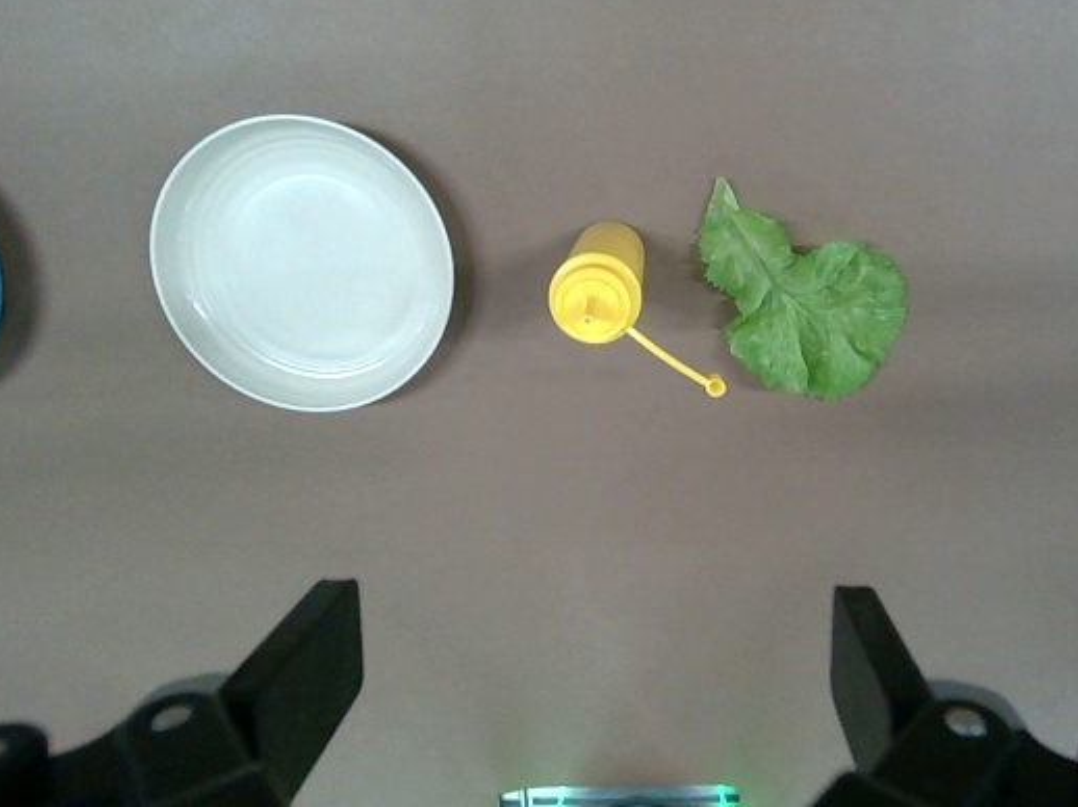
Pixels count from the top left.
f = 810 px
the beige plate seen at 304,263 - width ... 7.8 inches
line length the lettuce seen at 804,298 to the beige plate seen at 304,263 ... 13.3 inches
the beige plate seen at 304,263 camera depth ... 21.4 inches
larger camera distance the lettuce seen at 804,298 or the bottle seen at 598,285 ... The lettuce
